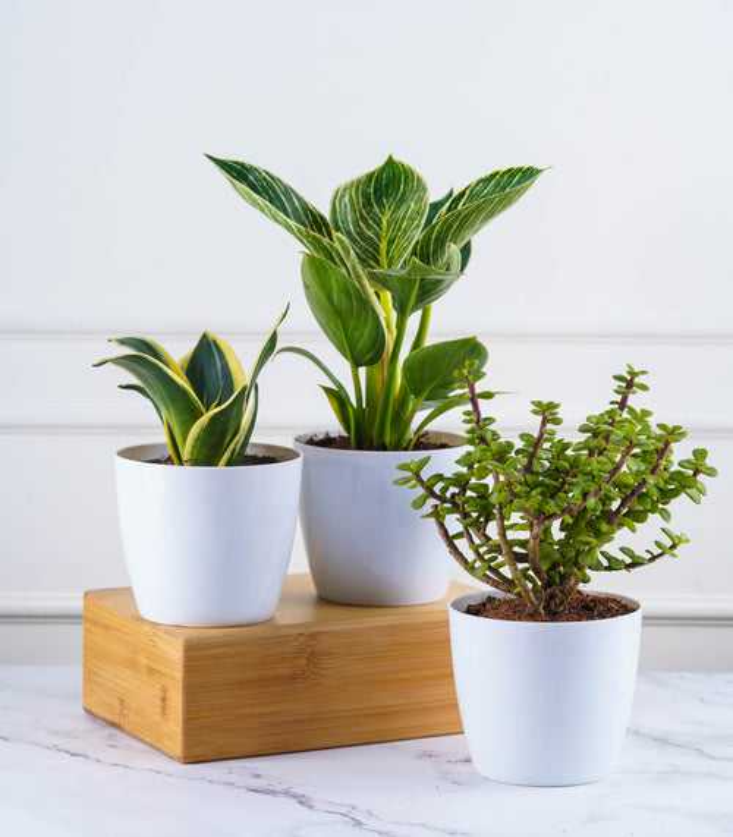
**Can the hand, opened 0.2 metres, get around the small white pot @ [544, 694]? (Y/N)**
Y

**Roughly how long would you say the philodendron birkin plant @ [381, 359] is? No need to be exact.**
0.3 metres

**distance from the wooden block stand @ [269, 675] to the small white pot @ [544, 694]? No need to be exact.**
0.2 metres

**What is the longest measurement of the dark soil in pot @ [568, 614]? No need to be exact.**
0.1 metres

